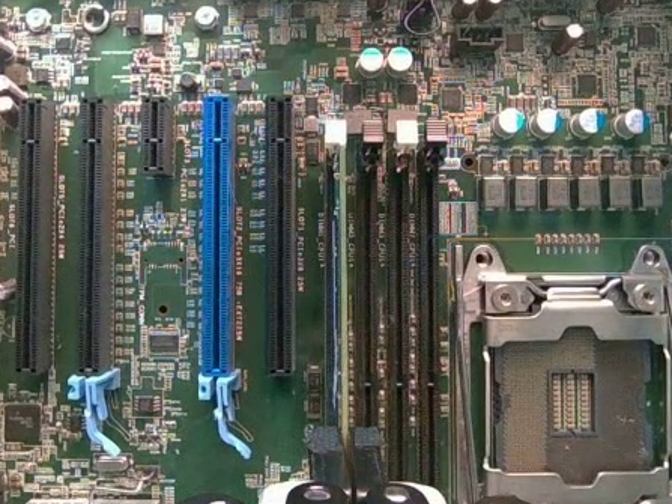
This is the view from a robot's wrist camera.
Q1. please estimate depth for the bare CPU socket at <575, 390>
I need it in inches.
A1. 7.8 in from the camera.

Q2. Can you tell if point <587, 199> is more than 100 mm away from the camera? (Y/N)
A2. Y

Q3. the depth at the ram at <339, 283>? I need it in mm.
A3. I'd say 195 mm.

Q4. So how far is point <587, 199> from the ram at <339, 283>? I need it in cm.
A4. Looks like 8.6 cm.

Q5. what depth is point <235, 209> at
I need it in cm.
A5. About 19.9 cm from the camera.

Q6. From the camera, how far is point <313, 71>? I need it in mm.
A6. Depth: 199 mm.

